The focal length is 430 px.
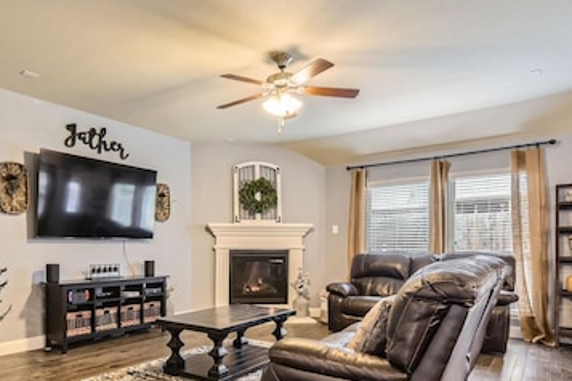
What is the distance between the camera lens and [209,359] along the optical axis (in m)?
3.79

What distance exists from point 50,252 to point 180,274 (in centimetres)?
206

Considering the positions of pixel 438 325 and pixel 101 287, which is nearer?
pixel 438 325

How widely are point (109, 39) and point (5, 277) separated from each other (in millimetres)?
2587

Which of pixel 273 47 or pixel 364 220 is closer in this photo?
pixel 273 47

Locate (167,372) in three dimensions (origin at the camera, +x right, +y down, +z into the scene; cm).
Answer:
(-100, 154, 332)

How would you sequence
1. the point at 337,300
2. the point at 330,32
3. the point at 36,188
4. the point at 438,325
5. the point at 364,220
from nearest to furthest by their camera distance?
the point at 438,325, the point at 330,32, the point at 36,188, the point at 337,300, the point at 364,220

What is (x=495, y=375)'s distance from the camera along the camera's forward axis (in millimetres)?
3968

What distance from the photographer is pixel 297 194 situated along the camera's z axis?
6.92 m

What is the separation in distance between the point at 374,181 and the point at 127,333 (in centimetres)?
425

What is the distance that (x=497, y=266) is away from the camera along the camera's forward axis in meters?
2.75

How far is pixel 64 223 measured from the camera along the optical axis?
172 inches

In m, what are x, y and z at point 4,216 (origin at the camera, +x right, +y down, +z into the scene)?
(-2.87, 0.25, 3.91)

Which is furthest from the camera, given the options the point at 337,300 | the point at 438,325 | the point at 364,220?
the point at 364,220

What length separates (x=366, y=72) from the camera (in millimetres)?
4242

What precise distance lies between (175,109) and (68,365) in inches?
118

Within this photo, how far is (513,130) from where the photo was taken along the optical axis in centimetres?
592

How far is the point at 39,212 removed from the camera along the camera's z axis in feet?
13.5

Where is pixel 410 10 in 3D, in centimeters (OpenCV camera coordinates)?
(78, -116, 320)

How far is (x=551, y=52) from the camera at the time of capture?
13.3 feet

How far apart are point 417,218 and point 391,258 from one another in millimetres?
896

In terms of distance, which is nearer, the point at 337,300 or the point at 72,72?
the point at 72,72

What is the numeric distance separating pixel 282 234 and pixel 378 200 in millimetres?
1534
